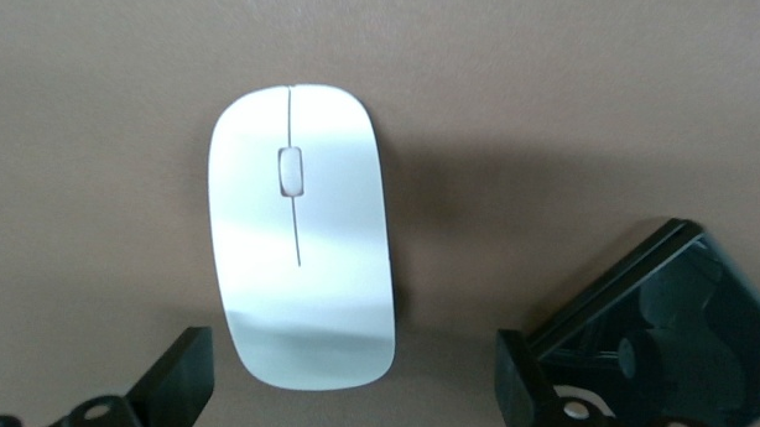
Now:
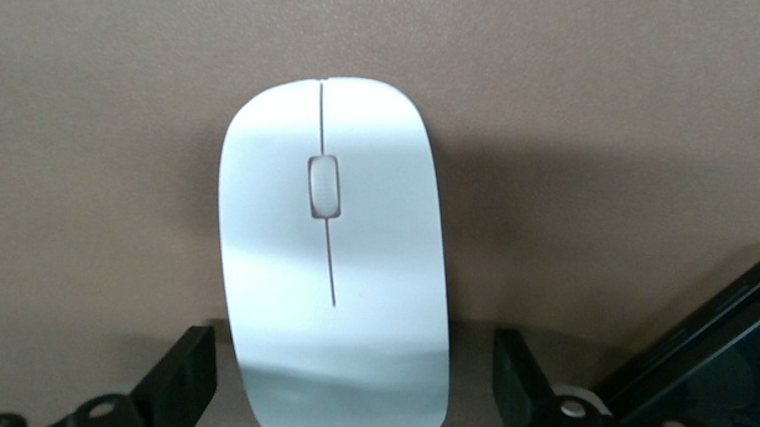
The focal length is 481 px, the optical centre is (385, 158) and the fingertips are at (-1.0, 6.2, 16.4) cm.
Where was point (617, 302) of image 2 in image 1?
[537, 267]
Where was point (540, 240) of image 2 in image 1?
[472, 218]
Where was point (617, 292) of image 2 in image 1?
[536, 259]
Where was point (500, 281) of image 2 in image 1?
[438, 251]
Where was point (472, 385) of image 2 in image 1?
[415, 338]
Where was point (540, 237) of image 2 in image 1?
[472, 215]
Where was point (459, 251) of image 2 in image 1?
[403, 227]
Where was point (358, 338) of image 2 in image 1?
[319, 293]
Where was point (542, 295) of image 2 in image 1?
[475, 263]
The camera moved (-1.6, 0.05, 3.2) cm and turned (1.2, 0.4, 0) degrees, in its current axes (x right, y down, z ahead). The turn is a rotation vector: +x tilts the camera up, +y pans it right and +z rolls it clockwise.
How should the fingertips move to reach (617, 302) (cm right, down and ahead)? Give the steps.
Same point in image 1: (537, 267)
Lens distortion: small
Corrected for the turn = (537, 267) rotated by (-1.2, -0.4, 0) degrees = (534, 277)
Parallax in x = 534 - 617 = -83 px
Pixels from centre = 534 - 385 = 149 px
Depth = (focal length × move right - pixels from centre × move ahead) / parallax = (481 × (-1.6) - 149 × 3.2) / (-83) = (-769.6 - 476.8) / (-83) = -1246.4 / (-83) = 15.0 cm
Right of the camera = (x - centre x) × depth / focal length = (617 - 385) × 15.0 / 481 = 7.2 cm
Down from the camera = (y - centre y) × depth / focal length = (302 - 158) × 15.0 / 481 = 4.5 cm
Offset = (right, down, depth) - fingertips = (7.2, 4.5, 15.0) - (-1.0, 6.2, 16.4) = (8.2, -1.7, -1.4) cm
Between the fingers? no
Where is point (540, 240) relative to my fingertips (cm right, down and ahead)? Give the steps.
Same point in image 1: (472, 218)
Lens distortion: small
Corrected for the turn = (472, 218) rotated by (-1.2, -0.4, 0) degrees = (469, 228)
Parallax in x = 469 - 540 = -71 px
Pixels from centre = 469 - 385 = 84 px
Depth = (focal length × move right - pixels from centre × move ahead) / parallax = (481 × (-1.6) - 84 × 3.2) / (-71) = (-769.6 - 268.8) / (-71) = -1038.4 / (-71) = 14.6 cm
Right of the camera = (x - centre x) × depth / focal length = (540 - 385) × 14.6 / 481 = 4.7 cm
Down from the camera = (y - centre y) × depth / focal length = (240 - 158) × 14.6 / 481 = 2.5 cm
Offset = (right, down, depth) - fingertips = (4.7, 2.5, 14.6) - (-1.0, 6.2, 16.4) = (5.7, -3.7, -1.8) cm
Between the fingers? no
